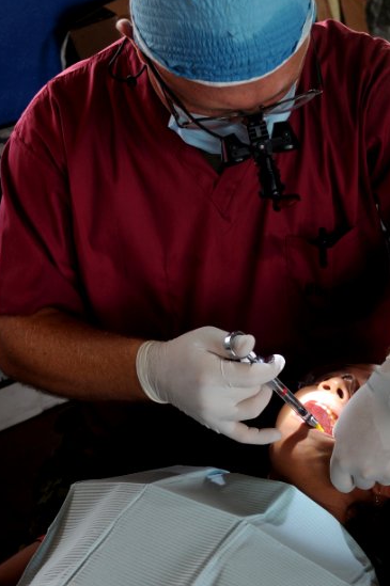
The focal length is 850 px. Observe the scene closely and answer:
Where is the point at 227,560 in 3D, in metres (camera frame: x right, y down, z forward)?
(0.05, 0.41, 1.26)

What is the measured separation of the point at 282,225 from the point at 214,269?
0.15m

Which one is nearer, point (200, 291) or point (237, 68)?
point (237, 68)

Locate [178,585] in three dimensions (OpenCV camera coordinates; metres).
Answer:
(-0.02, 0.44, 1.24)

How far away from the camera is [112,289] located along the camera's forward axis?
63.9 inches

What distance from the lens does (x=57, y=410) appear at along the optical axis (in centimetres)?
300

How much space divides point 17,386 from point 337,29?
1.75 meters

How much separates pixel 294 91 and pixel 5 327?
66cm

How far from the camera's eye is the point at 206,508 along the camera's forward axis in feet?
4.37

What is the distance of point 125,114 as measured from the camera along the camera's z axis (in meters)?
1.55

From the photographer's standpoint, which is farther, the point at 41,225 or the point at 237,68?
the point at 41,225

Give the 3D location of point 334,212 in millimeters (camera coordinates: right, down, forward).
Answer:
(260, -147, 1586)

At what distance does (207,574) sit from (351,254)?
0.68 meters

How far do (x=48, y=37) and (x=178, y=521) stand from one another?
2.00 meters

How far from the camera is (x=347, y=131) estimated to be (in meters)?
1.52

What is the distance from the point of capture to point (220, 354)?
136 centimetres

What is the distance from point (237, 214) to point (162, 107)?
23 centimetres

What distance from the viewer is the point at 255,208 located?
5.09 feet

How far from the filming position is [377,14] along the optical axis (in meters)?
3.60

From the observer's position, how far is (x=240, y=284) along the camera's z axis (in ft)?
5.30
